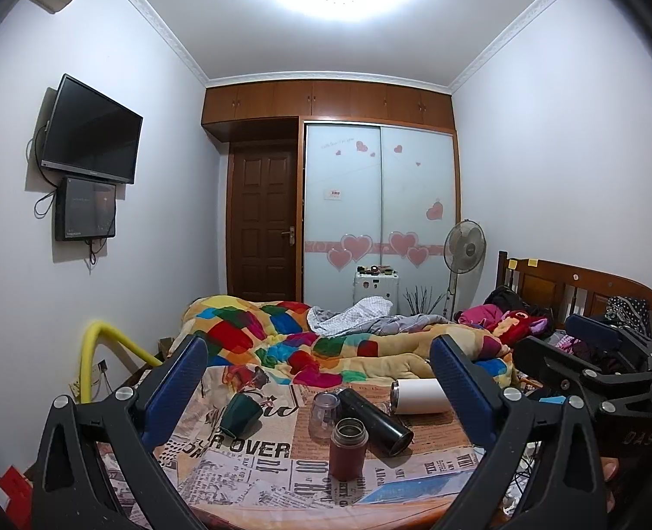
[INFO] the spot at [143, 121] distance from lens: 1.30 m
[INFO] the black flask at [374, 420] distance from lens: 0.45 m
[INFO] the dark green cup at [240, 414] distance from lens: 0.46 m
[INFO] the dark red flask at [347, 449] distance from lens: 0.33 m
